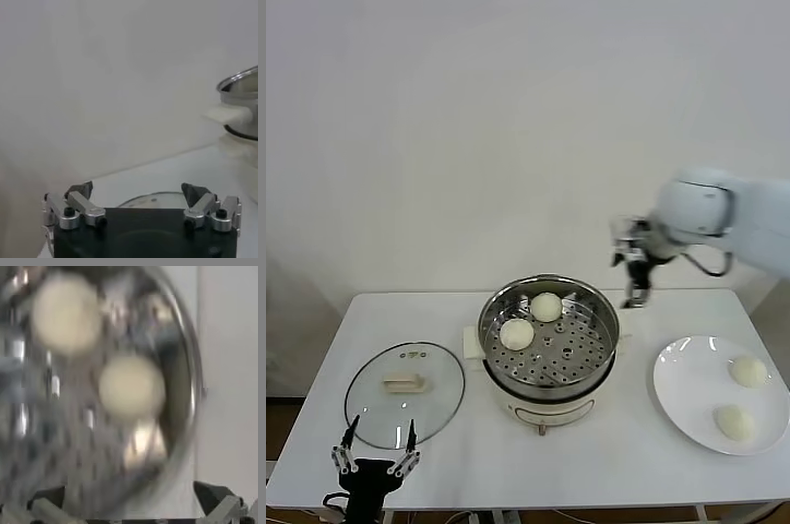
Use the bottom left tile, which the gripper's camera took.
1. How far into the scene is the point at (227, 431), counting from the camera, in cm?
61.1cm.
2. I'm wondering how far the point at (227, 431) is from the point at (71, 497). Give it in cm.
37.8cm.
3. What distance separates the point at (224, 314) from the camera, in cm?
64.0cm.
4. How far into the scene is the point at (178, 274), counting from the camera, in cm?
61.8cm.
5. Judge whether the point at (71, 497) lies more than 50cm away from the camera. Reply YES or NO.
NO.
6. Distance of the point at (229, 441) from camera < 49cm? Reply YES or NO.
NO.
